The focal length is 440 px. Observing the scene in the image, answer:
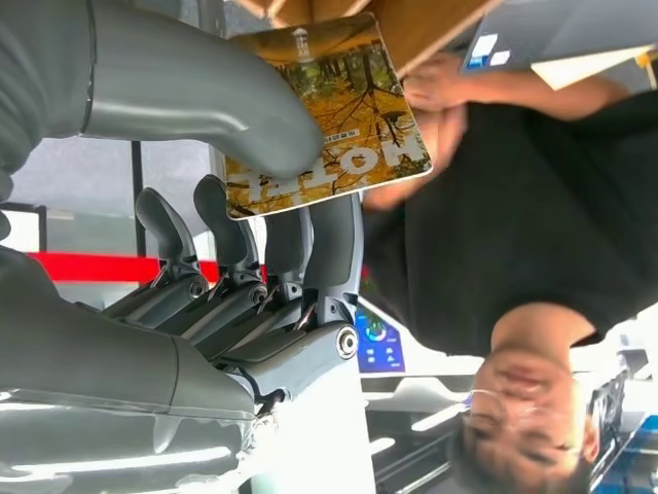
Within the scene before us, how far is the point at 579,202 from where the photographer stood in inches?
24.86

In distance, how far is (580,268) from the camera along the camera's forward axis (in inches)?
24.27

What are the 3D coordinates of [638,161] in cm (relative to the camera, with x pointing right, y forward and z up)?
(41.3, 60.2, 11.5)

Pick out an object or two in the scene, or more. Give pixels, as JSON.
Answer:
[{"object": "yellow autumn-print card", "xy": [332, 112]}]

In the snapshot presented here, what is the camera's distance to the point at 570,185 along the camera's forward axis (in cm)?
63.9

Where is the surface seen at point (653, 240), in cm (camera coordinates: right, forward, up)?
(42.9, 59.7, 0.9)

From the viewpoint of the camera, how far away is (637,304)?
1.974 feet

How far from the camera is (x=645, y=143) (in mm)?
599

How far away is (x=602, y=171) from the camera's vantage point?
0.622 meters

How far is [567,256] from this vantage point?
0.622 meters

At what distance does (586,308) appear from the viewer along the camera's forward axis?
60.9 cm
